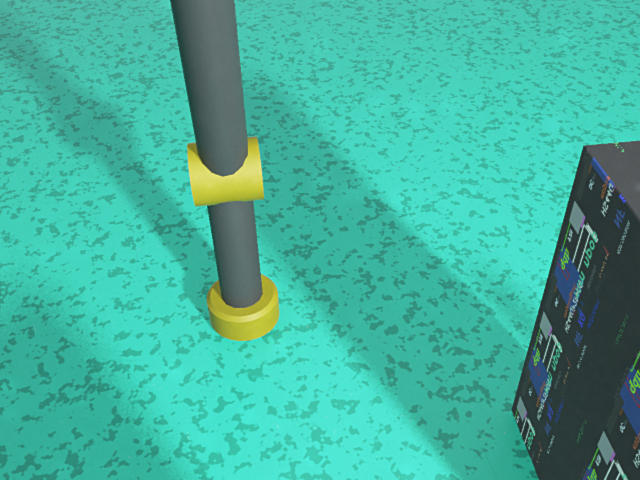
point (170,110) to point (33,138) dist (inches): 8
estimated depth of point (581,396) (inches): 19
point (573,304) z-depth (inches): 19
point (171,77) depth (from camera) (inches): 44
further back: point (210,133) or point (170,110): point (170,110)
